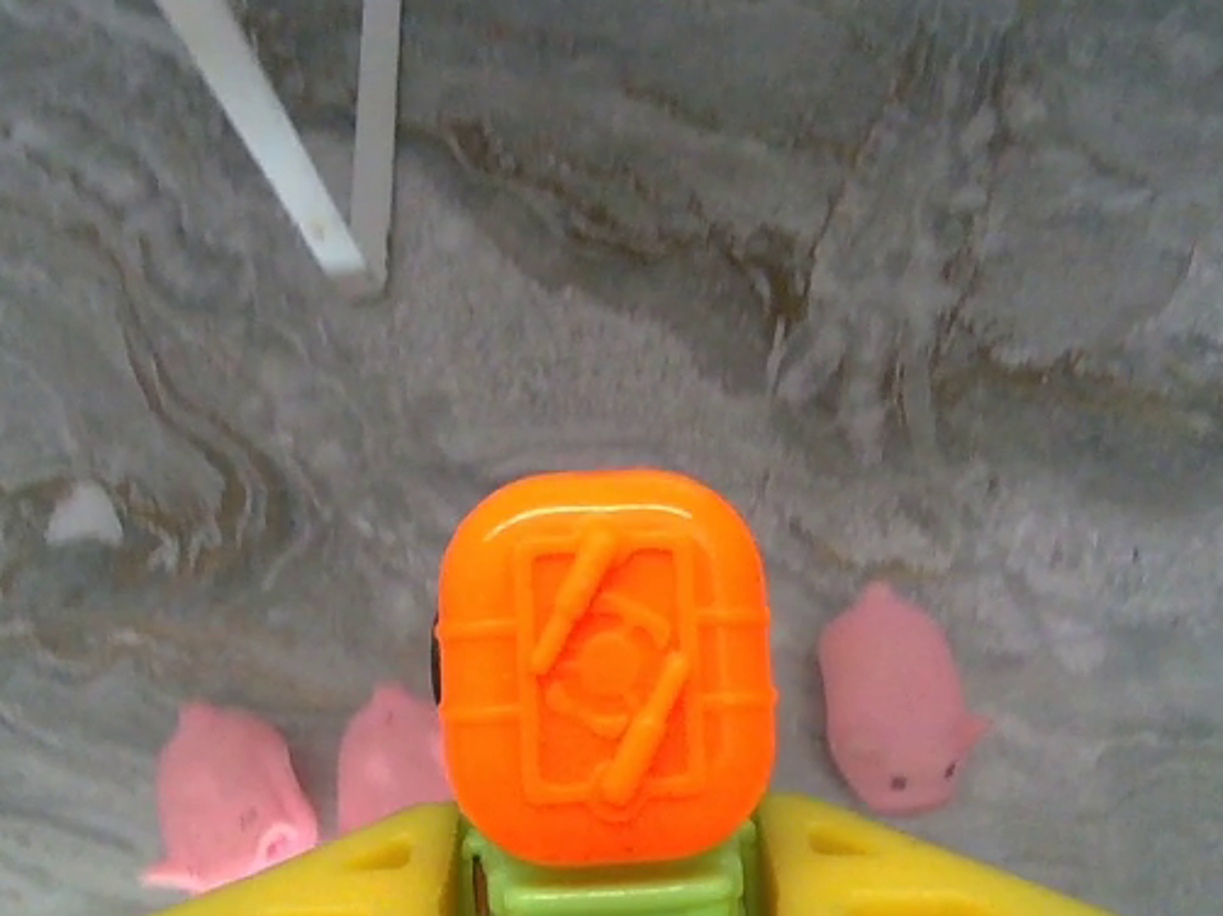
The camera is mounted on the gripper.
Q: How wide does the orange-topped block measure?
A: 2.6 centimetres.
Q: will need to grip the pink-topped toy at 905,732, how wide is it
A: 3.1 centimetres.
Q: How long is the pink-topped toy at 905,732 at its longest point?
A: 4.5 centimetres.
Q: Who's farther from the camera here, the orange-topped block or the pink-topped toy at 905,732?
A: The pink-topped toy.
